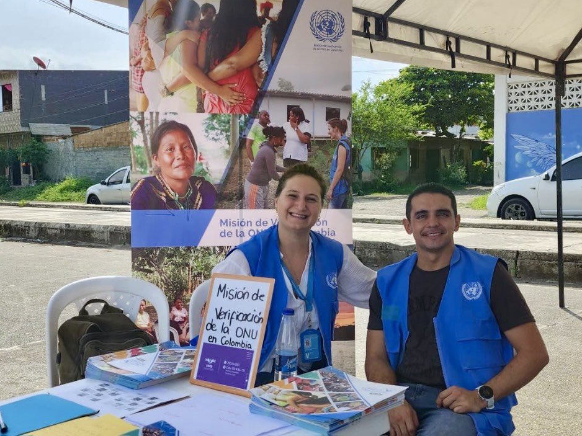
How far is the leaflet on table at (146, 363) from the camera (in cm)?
235.4
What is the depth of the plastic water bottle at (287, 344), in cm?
237.3
